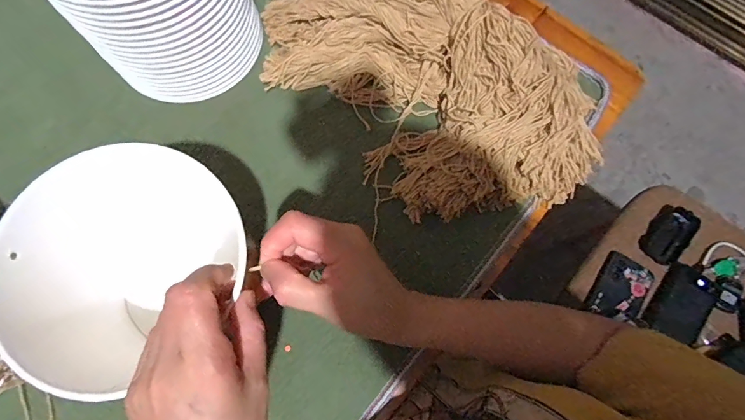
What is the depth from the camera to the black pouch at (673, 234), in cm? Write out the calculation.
Edges: (690, 210), (653, 260)
Physical size across the line of sight ≈ 10.9 cm
Size in the image = √((690 - 653)² + (260 - 210)²) = 62 px
Focal length ≈ 400 px
Depth = focal length × physical size / size in the image = 400 × 10.9 / 62 = 70.3 cm
